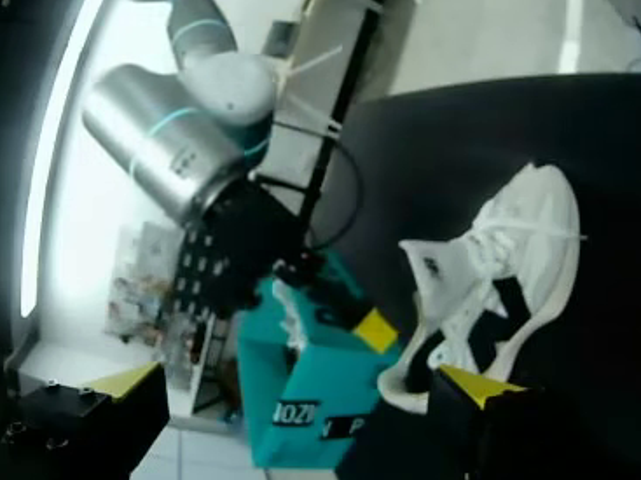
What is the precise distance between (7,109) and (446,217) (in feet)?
11.13

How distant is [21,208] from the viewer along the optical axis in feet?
7.30

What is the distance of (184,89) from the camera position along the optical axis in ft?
1.13

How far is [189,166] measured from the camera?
11.76 inches

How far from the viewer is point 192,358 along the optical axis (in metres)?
3.16

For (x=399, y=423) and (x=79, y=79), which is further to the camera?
(x=79, y=79)

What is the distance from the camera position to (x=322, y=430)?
1.745ft

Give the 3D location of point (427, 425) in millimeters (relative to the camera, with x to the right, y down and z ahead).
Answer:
(142, 243, 429)

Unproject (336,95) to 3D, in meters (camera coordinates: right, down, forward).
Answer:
(0.154, -1.336, 3.225)

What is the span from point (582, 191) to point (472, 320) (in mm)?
177

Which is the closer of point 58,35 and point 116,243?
point 58,35

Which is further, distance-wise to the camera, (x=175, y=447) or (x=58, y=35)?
(x=175, y=447)

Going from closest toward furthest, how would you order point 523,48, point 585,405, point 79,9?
point 585,405 < point 523,48 < point 79,9

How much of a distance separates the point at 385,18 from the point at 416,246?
336.2 cm

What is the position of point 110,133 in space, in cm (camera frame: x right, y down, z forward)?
(-20.4, -10.4, 30.8)

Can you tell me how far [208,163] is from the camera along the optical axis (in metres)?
0.30

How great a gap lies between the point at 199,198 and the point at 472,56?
1.93m

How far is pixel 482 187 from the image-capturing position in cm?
45.2

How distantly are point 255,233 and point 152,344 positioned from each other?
11.926ft

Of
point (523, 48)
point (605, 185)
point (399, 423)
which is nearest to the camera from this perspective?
point (605, 185)

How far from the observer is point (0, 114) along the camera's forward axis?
2.10 m

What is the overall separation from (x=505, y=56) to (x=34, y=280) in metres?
3.89

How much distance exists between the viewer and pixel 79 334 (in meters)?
3.17
